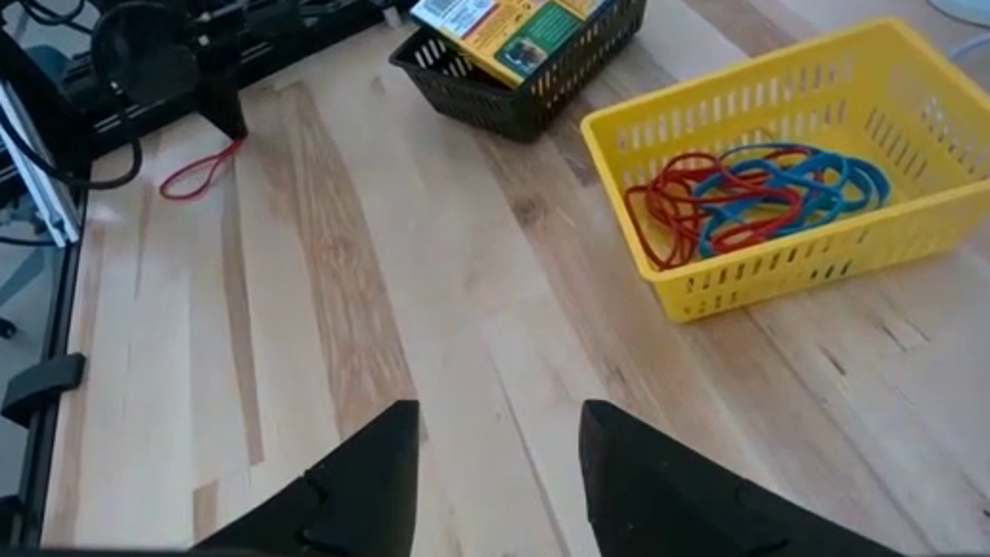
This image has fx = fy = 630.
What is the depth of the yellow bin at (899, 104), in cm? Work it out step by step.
Real size ~ 11.5 cm
Opposite edges: (785, 47), (860, 273)
Apparent size = sqrt((860 - 785)**2 + (273 - 47)**2) = 238 px
Depth = focal length * real size / apparent size = 630 * 11.5 / 238 = 30.4 cm
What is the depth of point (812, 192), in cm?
29.4
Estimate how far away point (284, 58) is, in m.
0.557
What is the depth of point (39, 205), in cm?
50.9
